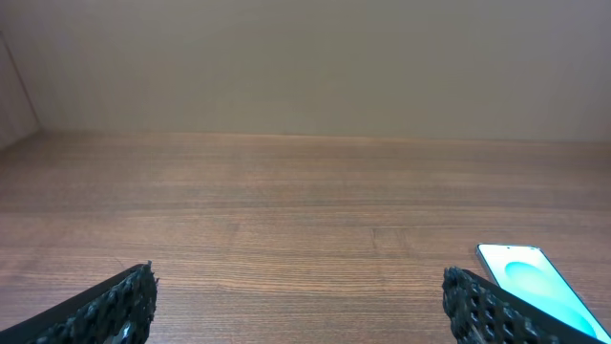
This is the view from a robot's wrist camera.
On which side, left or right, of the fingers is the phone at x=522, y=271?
right
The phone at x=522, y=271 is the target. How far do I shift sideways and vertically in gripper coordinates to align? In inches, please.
8.8 to the right, 6.2 down
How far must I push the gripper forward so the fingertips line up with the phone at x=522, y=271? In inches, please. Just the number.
6.6
